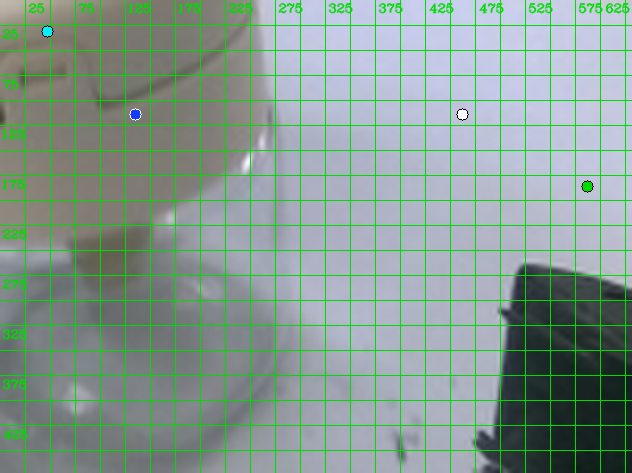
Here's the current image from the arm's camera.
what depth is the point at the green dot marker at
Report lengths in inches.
It's about 11.1 inches away.

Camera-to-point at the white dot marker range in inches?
It's about 12.3 inches away.

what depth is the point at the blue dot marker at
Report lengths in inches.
5.7 inches or so.

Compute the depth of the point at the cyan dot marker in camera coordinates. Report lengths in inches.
Somewhere near 5.3 inches.

